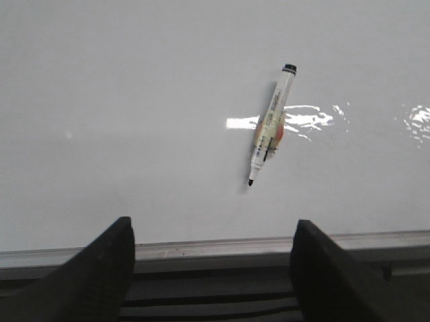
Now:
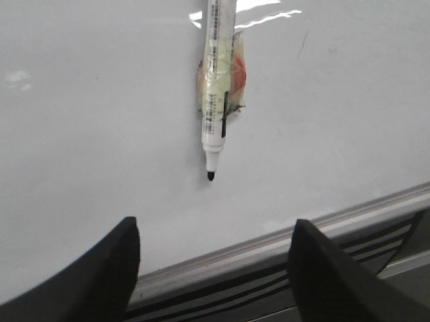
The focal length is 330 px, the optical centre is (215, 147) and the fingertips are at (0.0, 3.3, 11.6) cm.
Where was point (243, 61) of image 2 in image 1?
[283, 127]
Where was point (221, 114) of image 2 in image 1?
[266, 148]
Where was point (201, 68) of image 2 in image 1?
[261, 123]
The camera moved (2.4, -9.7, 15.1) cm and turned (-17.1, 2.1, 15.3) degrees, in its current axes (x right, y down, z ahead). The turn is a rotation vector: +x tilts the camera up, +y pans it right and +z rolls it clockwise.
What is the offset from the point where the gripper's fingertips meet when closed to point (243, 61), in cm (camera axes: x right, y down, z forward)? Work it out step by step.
Match in image 1: (283, 127)
Lens distortion: small
With the camera's turn undone = (283, 127) rotated by (17.1, -2.1, -15.3) degrees = (253, 7)
Shift in y = 7 - 61 = -54 px
Pixels from centre = 7 - 147 = -140 px
Depth = (focal length · move down - pixels from centre · move ahead) / shift = (330 · (-9.7) - (-140) · 15.1) / (-54) = (-3201 - (-2114)) / (-54) = -1087 / (-54) = 20.1 cm
Right of the camera = (x - centre x) · depth / focal length = (243 - 215) · 20.1 / 330 = 1.7 cm
Down from the camera = (y - centre y) · depth / focal length = (61 - 147) · 20.1 / 330 = -5.2 cm
Offset = (right, down, depth) - fingertips = (1.7, -5.2, 20.1) - (0.0, 3.3, 11.6) = (1.7, -8.5, 8.5) cm
Between the fingers? no
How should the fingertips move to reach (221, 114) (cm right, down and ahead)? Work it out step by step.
Match in image 1: (266, 148)
Lens distortion: small
With the camera's turn undone = (266, 148) rotated by (17.1, -2.1, -15.3) degrees = (241, 35)
Shift in y = 35 - 114 = -79 px
Pixels from centre = 35 - 147 = -112 px
Depth = (focal length · move down - pixels from centre · move ahead) / shift = (330 · (-9.7) - (-112) · 15.1) / (-79) = (-3201 - (-1691.2)) / (-79) = -1509.8 / (-79) = 19.1 cm
Right of the camera = (x - centre x) · depth / focal length = (221 - 215) · 19.1 / 330 = 0.3 cm
Down from the camera = (y - centre y) · depth / focal length = (114 - 147) · 19.1 / 330 = -1.9 cm
Offset = (right, down, depth) - fingertips = (0.3, -1.9, 19.1) - (0.0, 3.3, 11.6) = (0.3, -5.2, 7.5) cm
Between the fingers? no
